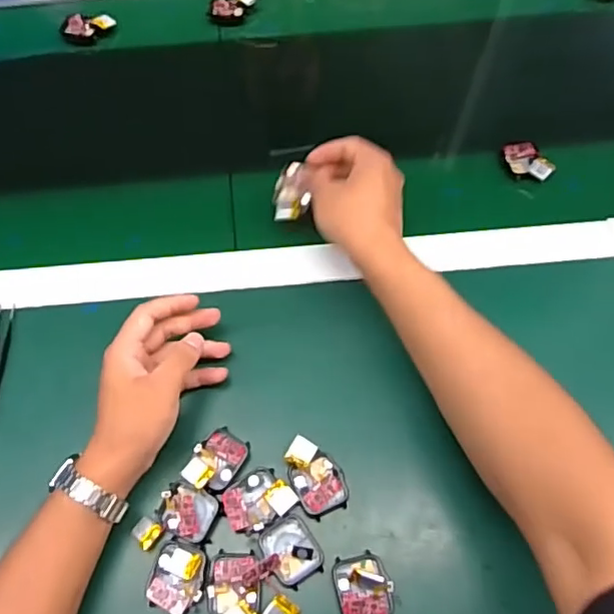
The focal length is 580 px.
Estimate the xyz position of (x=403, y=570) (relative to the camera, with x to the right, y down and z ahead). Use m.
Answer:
(0.070, 0.192, 0.416)

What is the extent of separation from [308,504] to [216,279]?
216 mm

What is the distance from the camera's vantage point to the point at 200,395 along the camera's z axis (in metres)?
0.486

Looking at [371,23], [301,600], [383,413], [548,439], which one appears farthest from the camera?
[371,23]

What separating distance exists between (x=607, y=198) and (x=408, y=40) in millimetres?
738

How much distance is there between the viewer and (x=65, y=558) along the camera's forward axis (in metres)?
0.363

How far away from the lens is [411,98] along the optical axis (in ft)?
3.970

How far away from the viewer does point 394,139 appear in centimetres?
124.8

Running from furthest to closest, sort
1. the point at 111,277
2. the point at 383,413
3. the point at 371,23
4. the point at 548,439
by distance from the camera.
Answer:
the point at 371,23 → the point at 111,277 → the point at 383,413 → the point at 548,439

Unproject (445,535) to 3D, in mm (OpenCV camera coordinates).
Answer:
(103, 170, 428)

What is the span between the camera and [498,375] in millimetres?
382

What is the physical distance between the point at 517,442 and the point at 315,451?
14.9 cm

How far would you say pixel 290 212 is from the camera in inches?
20.60

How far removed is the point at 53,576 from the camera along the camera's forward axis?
14.08 inches

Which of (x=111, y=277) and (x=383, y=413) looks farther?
(x=111, y=277)

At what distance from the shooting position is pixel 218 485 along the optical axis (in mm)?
430

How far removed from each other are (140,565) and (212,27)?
0.595m

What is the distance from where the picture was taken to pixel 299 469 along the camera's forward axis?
0.440 meters

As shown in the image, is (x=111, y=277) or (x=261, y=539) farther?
(x=111, y=277)

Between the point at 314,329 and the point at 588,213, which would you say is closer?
the point at 314,329

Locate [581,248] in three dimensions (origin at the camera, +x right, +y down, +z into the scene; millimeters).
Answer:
(253, -53, 555)

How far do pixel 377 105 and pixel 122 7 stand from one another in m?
0.657

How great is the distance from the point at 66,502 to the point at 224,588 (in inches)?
5.01
